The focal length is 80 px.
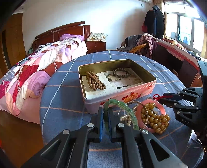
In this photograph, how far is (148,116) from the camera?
13.9 cm

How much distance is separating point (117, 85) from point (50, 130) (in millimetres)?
211

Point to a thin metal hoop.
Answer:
[146,116]

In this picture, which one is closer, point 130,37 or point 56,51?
point 56,51

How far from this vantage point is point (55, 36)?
1.596m

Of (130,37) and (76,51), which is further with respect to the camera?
(130,37)

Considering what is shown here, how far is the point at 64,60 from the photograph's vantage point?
1.983ft

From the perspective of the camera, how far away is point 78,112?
0.164 m

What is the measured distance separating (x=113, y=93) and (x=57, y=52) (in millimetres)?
812

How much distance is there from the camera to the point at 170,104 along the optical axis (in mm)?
135

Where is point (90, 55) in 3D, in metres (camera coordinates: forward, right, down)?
(0.401, -0.077, -0.182)

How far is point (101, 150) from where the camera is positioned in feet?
0.324

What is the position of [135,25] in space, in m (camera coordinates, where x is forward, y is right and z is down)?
(1.720, 0.951, -1.928)

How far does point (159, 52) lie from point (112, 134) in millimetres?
1637

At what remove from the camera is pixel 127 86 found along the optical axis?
0.230m

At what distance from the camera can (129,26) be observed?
1757 mm

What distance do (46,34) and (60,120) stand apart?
277.3 centimetres

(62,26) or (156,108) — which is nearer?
(156,108)
